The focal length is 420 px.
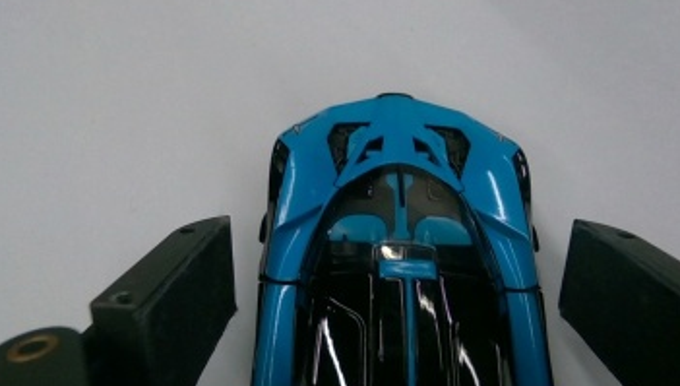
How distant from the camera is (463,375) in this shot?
68 mm

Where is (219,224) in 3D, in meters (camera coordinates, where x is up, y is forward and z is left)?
(-0.006, 0.086, 0.024)

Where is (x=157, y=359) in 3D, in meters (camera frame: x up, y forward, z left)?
(-0.025, 0.063, 0.027)

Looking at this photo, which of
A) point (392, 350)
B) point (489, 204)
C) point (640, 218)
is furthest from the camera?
point (640, 218)

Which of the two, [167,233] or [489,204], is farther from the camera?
[167,233]

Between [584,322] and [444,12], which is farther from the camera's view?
[444,12]

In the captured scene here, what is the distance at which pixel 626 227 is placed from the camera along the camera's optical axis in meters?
0.12

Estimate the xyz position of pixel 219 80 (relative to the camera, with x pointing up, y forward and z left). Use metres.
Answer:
(0.040, 0.152, 0.042)

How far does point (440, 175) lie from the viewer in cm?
10.2

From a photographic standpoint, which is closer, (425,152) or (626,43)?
(425,152)

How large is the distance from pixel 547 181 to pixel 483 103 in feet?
0.11

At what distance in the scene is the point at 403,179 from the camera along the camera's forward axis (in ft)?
0.34

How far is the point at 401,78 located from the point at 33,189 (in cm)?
12.5

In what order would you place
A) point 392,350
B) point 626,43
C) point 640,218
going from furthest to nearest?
point 626,43, point 640,218, point 392,350

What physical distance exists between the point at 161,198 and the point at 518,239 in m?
0.10

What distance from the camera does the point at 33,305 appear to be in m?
0.12

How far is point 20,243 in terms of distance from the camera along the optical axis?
0.409 ft

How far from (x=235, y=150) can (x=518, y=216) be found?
0.289ft

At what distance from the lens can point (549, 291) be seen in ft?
0.38

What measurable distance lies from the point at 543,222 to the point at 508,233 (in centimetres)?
4.4

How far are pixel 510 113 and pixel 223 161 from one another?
97 millimetres

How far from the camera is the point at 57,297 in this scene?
0.385 ft

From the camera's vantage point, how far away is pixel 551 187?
0.429ft
